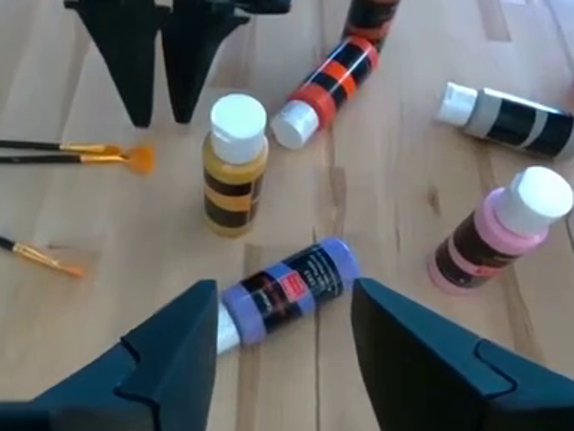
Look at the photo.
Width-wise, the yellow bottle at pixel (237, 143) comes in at 3.1 cm.
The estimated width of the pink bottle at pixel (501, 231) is 3.1 cm.
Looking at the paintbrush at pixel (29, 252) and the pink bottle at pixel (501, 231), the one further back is the paintbrush.
